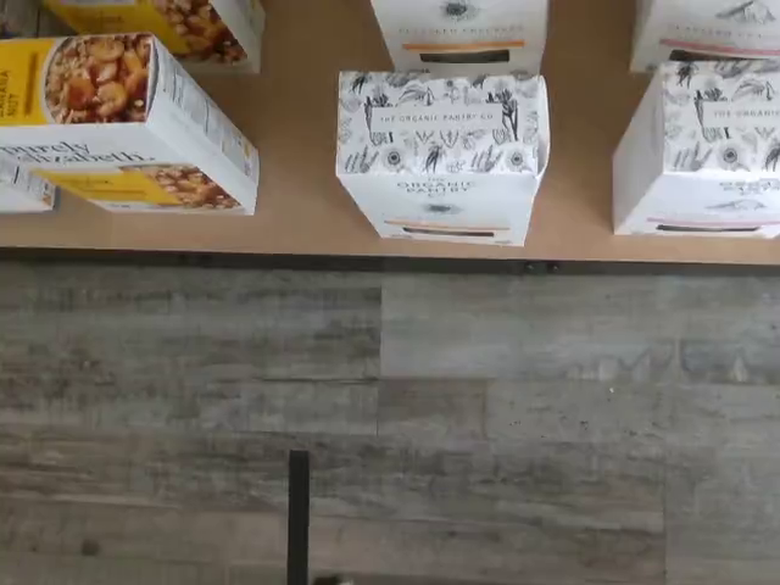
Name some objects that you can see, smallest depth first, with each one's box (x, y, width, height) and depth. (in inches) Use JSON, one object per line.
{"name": "white patterned cracker box", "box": [613, 61, 167, 177], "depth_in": 16.2}
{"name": "white patterned cracker box", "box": [336, 72, 214, 173], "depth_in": 16.8}
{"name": "white patterned cracker box", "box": [0, 33, 260, 181], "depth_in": 17.1}
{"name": "white patterned cracker box", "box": [631, 0, 149, 72], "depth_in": 20.6}
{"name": "white patterned cracker box", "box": [373, 0, 175, 76], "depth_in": 21.6}
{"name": "white patterned cracker box", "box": [0, 158, 57, 55], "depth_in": 23.8}

